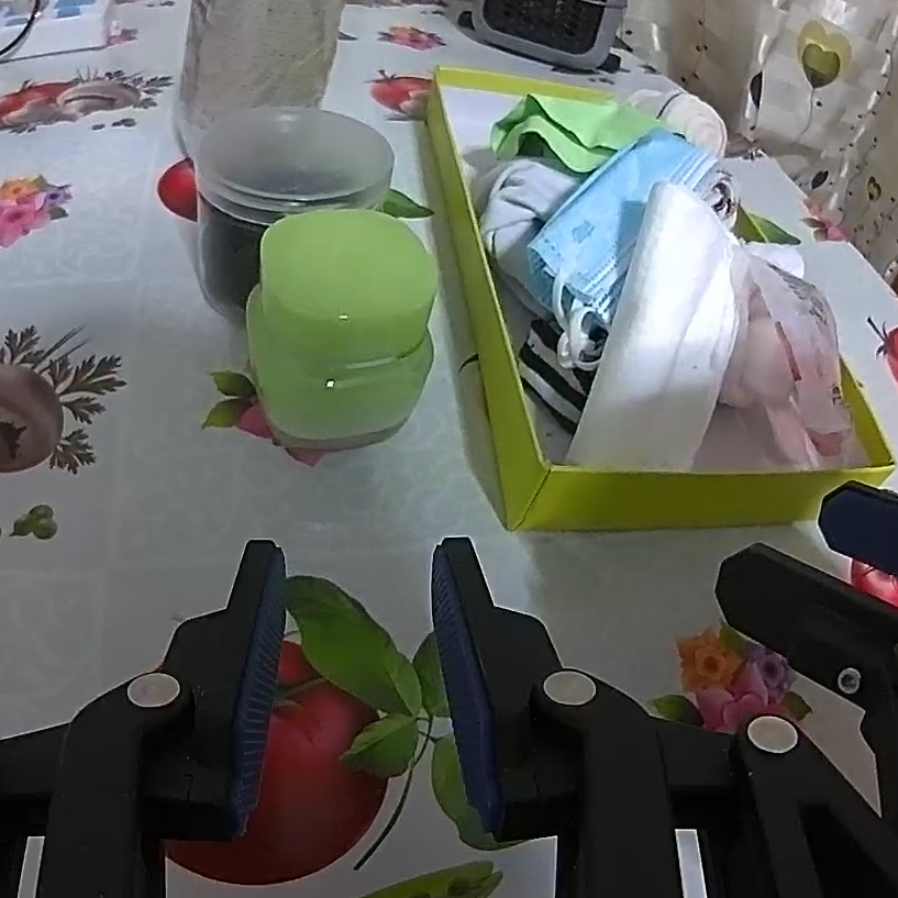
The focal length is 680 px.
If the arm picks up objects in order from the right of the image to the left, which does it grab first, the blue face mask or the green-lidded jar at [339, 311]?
the blue face mask

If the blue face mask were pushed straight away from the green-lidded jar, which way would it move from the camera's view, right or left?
right

